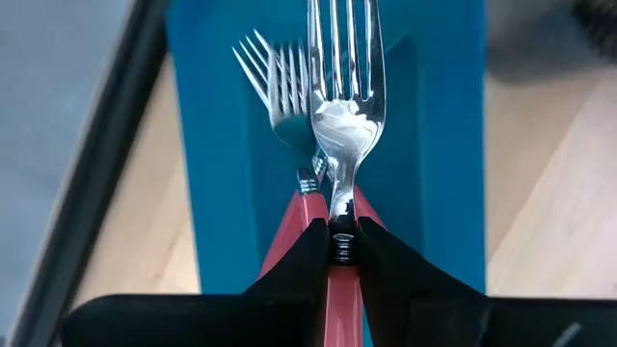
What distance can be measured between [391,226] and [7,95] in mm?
278

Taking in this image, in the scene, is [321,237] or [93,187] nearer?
[321,237]

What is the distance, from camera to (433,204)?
0.638 ft

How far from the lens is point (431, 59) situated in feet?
0.60

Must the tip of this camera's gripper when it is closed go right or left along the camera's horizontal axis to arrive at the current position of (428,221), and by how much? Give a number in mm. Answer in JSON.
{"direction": "right", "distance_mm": 63}

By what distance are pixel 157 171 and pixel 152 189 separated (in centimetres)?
1.3

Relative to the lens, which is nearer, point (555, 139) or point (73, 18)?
point (555, 139)

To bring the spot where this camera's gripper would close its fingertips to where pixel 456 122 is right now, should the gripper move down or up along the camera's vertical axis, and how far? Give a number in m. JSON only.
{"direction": "up", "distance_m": 0.052}

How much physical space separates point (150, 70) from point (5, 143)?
0.13 m

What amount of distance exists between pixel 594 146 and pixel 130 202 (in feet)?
0.96

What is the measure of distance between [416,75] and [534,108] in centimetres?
7.2

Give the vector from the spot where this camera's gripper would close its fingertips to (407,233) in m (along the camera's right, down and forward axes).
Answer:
(0.051, 0.017, 0.088)

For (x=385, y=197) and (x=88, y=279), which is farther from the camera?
(x=88, y=279)

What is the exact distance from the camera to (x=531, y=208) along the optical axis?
0.621ft

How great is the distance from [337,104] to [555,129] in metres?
0.16

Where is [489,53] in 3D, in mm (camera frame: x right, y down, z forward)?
(104, -72, 181)

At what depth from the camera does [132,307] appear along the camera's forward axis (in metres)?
0.04

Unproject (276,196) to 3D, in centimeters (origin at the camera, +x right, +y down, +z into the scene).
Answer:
(-2.2, 1.2, 19.5)

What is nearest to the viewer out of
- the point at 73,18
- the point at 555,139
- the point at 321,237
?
the point at 321,237

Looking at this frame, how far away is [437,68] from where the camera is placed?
0.607 feet

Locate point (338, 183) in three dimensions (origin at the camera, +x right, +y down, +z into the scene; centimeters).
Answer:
(0.9, 0.2, 10.3)

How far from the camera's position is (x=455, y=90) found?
186 mm

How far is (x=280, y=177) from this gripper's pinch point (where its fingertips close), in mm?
90

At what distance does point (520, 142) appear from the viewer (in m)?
0.19

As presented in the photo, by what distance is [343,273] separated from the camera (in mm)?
97

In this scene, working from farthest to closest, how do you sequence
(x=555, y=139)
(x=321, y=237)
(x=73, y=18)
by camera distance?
(x=73, y=18) → (x=555, y=139) → (x=321, y=237)

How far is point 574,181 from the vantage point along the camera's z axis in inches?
7.29
